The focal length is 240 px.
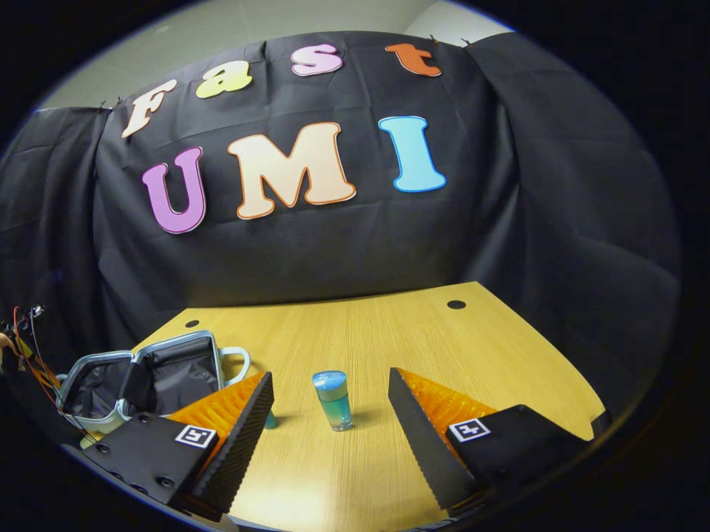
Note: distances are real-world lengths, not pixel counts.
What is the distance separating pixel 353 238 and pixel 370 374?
451 millimetres

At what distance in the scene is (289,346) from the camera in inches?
21.16

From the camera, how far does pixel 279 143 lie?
64.3cm

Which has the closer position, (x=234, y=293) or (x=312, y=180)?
(x=312, y=180)

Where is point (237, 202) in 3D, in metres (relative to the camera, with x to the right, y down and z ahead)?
(-0.366, -0.233, 0.669)

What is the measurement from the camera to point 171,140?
0.580 m

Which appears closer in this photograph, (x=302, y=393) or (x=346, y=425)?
(x=346, y=425)

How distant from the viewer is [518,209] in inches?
27.83

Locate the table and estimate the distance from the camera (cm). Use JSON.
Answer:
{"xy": [373, 324], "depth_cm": 60.9}

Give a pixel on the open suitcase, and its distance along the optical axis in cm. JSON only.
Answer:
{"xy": [151, 376], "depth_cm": 34.3}

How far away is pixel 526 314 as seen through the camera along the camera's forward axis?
29.52 inches

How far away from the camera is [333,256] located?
2.414 ft

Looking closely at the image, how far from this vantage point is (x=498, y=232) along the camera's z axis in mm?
732

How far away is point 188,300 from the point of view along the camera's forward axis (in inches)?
30.14

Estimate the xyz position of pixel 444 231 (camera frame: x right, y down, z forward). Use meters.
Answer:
(0.289, -0.126, 0.728)

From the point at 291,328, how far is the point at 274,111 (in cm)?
80.1

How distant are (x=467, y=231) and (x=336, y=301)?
0.515 m

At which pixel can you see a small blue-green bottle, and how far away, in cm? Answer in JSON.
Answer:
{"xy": [334, 403], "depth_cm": 23.9}

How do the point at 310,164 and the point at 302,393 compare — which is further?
the point at 310,164

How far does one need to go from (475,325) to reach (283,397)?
480 mm
